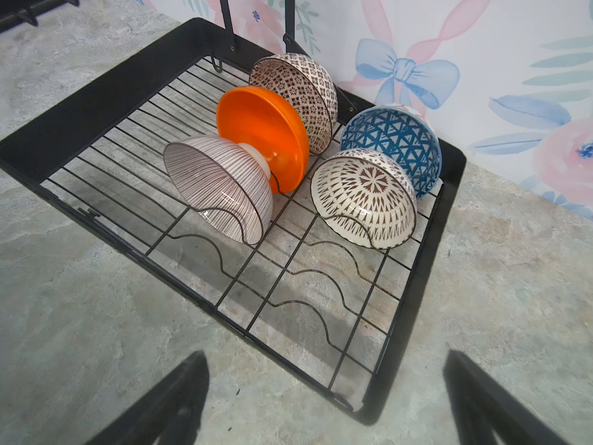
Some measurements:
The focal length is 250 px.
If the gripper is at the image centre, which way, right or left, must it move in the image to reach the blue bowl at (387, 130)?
Right.
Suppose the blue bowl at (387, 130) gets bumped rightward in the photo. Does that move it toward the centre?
No.
